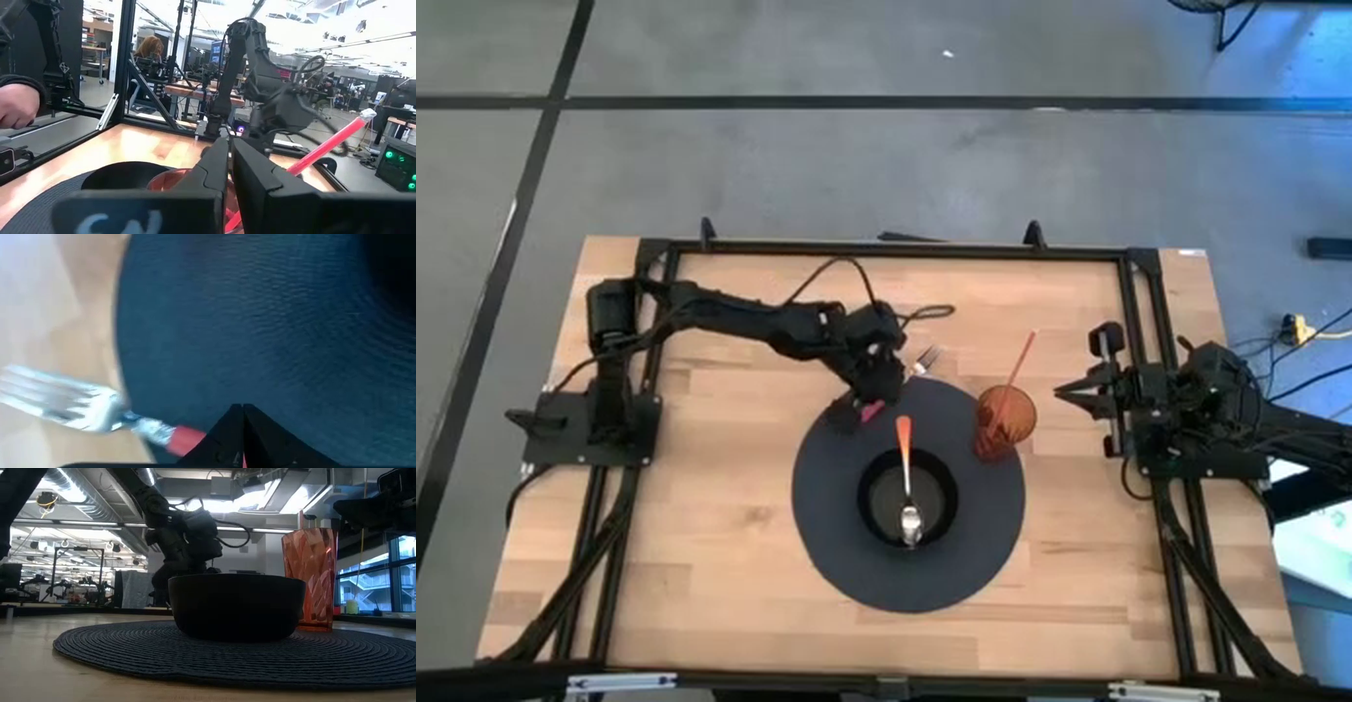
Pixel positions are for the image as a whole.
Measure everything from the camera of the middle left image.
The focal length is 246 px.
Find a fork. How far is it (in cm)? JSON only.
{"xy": [90, 411], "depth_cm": 14.5}
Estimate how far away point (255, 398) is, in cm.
13.5
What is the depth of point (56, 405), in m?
0.15
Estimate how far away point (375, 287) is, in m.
0.14
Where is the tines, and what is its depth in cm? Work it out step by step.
Location: (48, 395)
Opposite edges: (46, 419), (57, 375)
Span in pixels = √((57 − 46)² + (419 − 375)²) = 45 px
Actual span ≈ 2.8 cm
Depth = focal length × actual span ÷ span in pixels = 246 × 2.8 ÷ 45 = 15.3 cm
